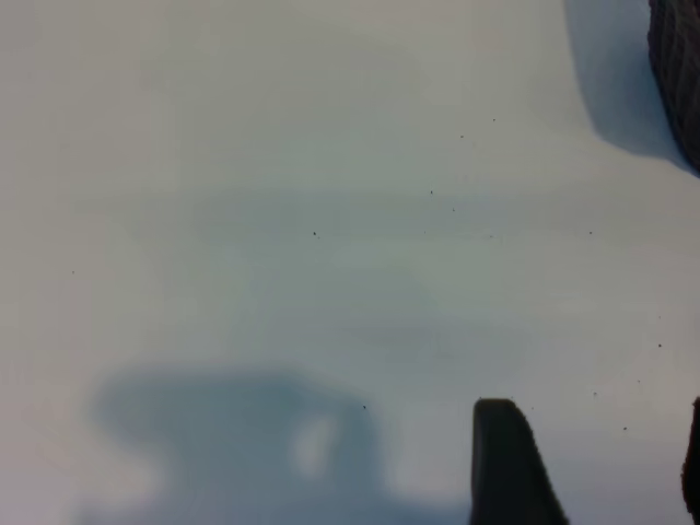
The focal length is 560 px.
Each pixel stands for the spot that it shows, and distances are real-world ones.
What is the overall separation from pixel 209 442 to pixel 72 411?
80 mm

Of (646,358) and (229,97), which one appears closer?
(646,358)

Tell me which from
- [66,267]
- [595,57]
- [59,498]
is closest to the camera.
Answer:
[59,498]

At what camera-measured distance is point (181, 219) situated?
376mm

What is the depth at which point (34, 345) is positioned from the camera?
1.103 feet

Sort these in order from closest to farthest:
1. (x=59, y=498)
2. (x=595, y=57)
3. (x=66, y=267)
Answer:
(x=59, y=498)
(x=66, y=267)
(x=595, y=57)

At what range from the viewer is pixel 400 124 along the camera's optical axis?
413mm

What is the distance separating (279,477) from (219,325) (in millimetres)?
95

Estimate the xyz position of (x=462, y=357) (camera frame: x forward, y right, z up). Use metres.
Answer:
(0.329, 0.061, -0.064)

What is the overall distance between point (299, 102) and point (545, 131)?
18.1 centimetres

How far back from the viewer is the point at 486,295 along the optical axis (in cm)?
34.7

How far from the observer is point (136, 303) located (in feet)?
1.144

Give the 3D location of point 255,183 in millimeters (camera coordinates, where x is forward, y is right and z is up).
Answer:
(389, -70, 45)

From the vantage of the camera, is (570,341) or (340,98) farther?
(340,98)

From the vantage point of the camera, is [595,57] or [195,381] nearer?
[195,381]

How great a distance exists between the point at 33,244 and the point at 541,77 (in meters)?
0.380

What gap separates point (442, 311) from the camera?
343 millimetres

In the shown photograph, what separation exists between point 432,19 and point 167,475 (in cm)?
38.8

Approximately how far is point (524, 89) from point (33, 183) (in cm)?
35.9

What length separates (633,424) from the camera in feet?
1.018

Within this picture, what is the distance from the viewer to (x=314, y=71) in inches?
17.28

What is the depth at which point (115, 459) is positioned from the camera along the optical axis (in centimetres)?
30.5

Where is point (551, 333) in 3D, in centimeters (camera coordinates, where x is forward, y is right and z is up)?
(33.5, 11.5, -5.0)
